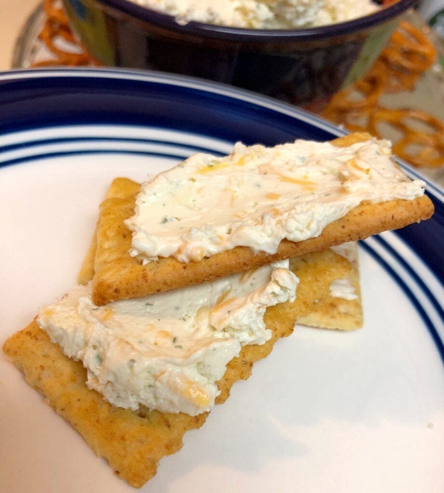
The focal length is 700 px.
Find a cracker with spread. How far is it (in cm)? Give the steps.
Position in the image: (250, 212)
Edge pixels: (98, 252), (419, 180)
Size in pixels = √((419 − 98)² + (252 − 180)²) = 329 px
Physical size ≈ 6.7 cm
Depth = focal length × physical size / size in pixels = 700 × 6.7 / 329 = 14.3 cm
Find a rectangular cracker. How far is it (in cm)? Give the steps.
Position in the image: (231, 262)
Edge pixels: (95, 269), (431, 210)
Size in pixels = √((431 − 95)² + (269 − 210)²) = 341 px
Physical size ≈ 6.8 cm
Depth = focal length × physical size / size in pixels = 700 × 6.8 / 341 = 14.0 cm
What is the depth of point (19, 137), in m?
0.17
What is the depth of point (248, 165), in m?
0.15
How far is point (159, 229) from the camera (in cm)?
13.9
